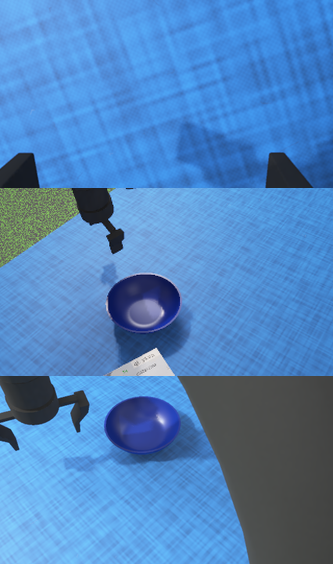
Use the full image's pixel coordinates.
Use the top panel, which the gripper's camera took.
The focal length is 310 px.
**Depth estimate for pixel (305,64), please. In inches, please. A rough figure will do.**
around 6 inches

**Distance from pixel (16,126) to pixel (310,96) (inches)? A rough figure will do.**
around 7 inches

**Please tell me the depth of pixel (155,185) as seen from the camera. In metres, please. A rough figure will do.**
around 0.19 metres

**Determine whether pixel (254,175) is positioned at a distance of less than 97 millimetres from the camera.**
no

